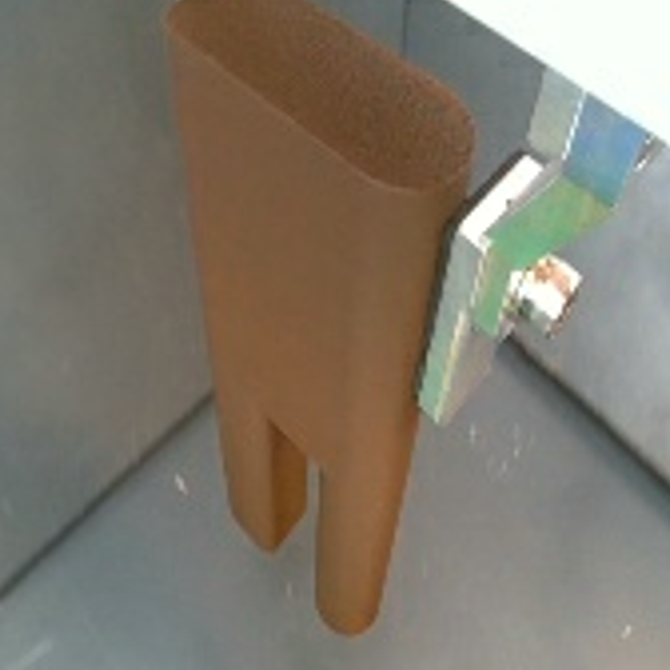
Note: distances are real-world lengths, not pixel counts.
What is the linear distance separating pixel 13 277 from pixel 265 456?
154 millimetres

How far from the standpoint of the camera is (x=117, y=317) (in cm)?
30.4

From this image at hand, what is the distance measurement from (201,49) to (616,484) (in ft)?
0.991

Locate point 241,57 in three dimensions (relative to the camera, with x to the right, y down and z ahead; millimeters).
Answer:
(-18, -40, 122)

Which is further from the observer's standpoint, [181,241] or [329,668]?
[181,241]

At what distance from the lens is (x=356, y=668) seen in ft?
0.934

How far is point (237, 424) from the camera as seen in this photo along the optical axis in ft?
0.630

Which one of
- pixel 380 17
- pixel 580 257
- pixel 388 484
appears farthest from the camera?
pixel 380 17

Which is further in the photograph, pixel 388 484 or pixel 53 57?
pixel 53 57

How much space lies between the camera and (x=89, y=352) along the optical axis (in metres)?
0.296

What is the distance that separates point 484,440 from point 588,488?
0.188ft

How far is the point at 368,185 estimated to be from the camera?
10.7 cm

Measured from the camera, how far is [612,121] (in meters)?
0.094

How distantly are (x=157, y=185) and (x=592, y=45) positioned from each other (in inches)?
10.51

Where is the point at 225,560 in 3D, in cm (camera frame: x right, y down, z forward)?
(-5.4, 8.4, 30.2)

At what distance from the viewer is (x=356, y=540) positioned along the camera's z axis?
182 millimetres

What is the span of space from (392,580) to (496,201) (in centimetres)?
22.5

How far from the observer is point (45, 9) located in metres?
0.279

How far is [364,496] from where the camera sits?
168mm

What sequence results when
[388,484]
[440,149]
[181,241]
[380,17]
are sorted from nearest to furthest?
[440,149]
[388,484]
[181,241]
[380,17]

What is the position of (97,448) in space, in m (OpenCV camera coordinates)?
(-0.117, 0.042, 0.299)

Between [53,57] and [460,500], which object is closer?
[53,57]

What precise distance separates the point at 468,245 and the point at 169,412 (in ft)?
0.806
